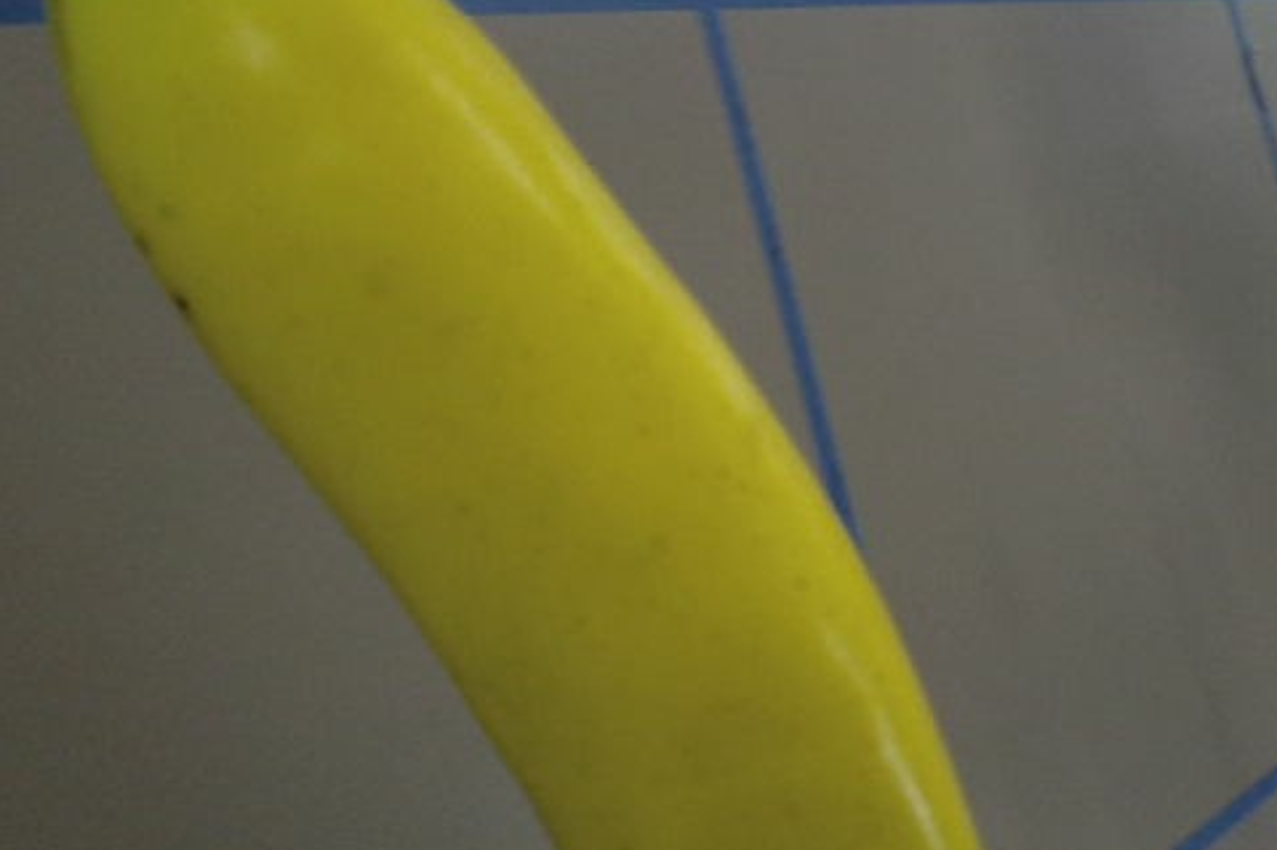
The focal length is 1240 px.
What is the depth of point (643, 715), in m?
0.113
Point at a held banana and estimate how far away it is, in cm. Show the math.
Pixel: (537, 456)
Opposite edges: (346, 526), (694, 298)
Apparent size = √((694 - 346)² + (526 - 298)²) = 416 px
Actual size ≈ 4.0 cm
Distance from the camera = focal length · actual size / apparent size = 1240 · 4.0 / 416 = 11.9 cm
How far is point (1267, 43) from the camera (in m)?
0.737
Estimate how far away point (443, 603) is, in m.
0.115
